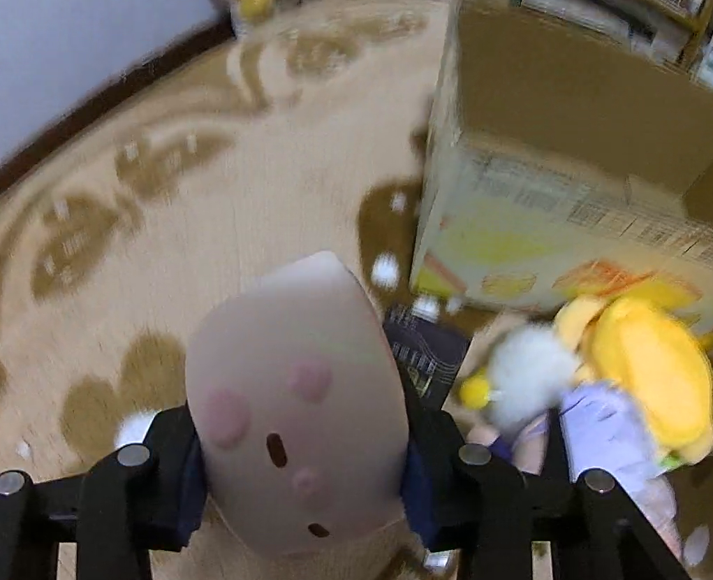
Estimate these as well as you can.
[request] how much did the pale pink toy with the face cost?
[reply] i can't tell what it cost from the photo.
[request] For this image, determine the depth of the dark booklet at (425,359). Measure in inches. Leave out the unit.
[reply] 8.3
[request] The beige patterned carpet at (100,240) — depth, in inches? Leave out the unit.
[reply] 10.0
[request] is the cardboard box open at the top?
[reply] yes, the top of the box is open.
[request] What's the camera depth reading for the lilac soft toy at (603,429), in inches? Leave out the unit.
[reply] 6.0
[request] Find which of the spot at (652,366) and the pale pink squishy toy at (296,401) lies farther from the camera.
[reply] spot at (652,366)
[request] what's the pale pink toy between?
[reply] it's between the two dark gripper fingers.
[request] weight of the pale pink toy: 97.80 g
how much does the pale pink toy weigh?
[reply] 97.80 g
